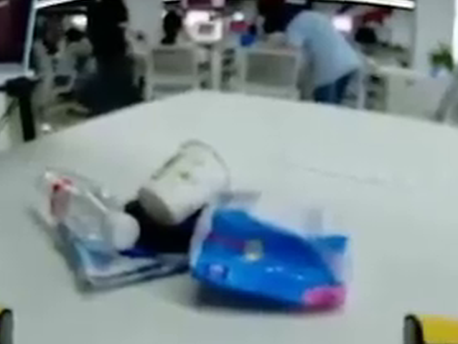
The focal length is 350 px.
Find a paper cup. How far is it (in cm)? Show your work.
Position in the image: (195, 173)
Edges: (152, 218), (216, 154)
Apparent size = √((216 - 152)² + (218 - 154)²) = 91 px
True size ≈ 9.5 cm
Distance = focal length × true size / apparent size = 350 × 9.5 / 91 = 36.5 cm
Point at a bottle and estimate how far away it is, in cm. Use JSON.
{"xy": [81, 206], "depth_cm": 33.4}
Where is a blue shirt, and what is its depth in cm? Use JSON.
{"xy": [330, 56], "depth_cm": 247.2}
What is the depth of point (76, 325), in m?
0.242
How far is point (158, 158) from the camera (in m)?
0.595
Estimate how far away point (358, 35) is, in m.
5.036
